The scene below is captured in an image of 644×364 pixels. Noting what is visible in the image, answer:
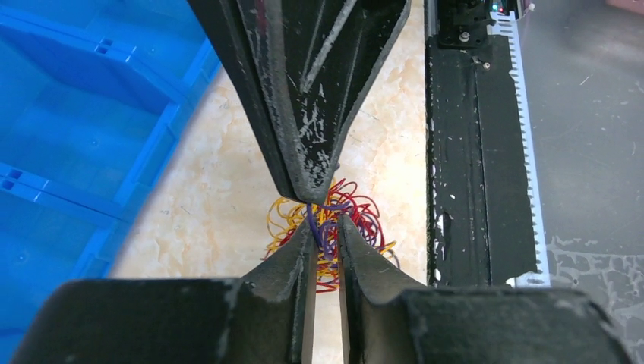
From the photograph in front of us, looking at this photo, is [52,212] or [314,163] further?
[52,212]

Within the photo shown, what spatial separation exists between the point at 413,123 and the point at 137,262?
14.73 inches

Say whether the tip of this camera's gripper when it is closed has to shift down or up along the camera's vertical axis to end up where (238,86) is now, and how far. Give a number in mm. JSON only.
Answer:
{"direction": "up", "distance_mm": 48}

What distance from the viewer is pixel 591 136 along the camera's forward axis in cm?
41.9

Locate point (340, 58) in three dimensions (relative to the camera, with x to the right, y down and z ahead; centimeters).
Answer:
(0.5, -4.2, 11.2)

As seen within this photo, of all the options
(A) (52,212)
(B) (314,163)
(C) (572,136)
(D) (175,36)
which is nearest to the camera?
(B) (314,163)

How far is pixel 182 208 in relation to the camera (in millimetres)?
391

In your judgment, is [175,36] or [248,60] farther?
[175,36]

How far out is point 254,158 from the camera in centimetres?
41.2

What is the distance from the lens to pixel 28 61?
1.340 feet

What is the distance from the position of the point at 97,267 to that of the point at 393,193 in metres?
0.330

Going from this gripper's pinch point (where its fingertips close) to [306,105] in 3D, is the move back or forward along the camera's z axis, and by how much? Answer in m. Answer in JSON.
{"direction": "back", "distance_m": 0.048}

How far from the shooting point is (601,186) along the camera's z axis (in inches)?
15.63

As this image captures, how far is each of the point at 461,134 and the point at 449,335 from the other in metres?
0.430

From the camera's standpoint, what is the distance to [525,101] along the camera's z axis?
0.435 meters

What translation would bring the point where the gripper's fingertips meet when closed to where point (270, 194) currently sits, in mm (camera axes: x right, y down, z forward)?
(-69, -4, 248)

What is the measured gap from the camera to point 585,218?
38.5 cm

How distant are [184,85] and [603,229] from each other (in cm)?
51.6

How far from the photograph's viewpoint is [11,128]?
41.6 centimetres

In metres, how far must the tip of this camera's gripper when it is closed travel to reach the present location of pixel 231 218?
0.265

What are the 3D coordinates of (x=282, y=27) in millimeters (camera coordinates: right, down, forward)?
(-12, -40, 85)

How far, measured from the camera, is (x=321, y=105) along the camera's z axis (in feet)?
0.349

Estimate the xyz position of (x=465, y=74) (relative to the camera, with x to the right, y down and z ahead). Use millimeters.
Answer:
(191, -148, 449)

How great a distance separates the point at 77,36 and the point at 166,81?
9.3 centimetres

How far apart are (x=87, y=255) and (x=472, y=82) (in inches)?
19.60

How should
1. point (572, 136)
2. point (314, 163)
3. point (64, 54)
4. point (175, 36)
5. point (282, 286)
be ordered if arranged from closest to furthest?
point (282, 286) < point (314, 163) < point (64, 54) < point (572, 136) < point (175, 36)

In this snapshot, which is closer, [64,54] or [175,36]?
[64,54]
